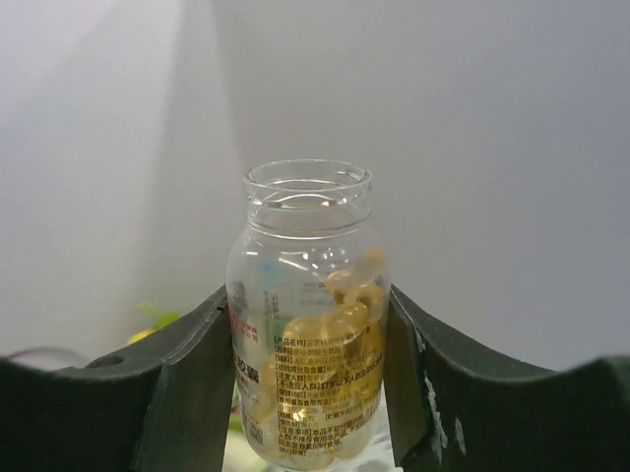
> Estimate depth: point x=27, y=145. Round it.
Maybe 64 centimeters.
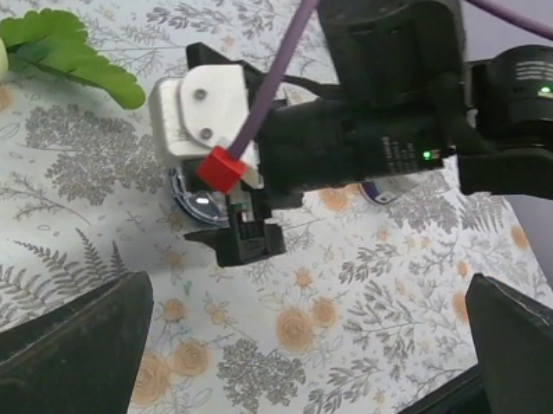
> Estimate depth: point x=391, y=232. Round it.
Maybe 62 centimeters.
